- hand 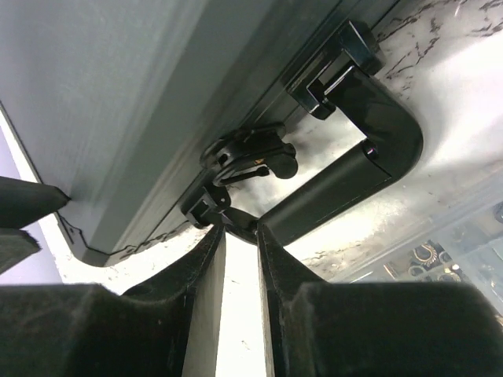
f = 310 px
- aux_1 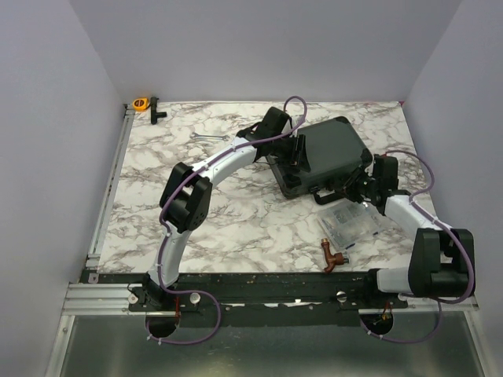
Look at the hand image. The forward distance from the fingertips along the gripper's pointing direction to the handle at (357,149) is 2.7 cm.
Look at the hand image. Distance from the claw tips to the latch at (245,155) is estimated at 3.7 cm.
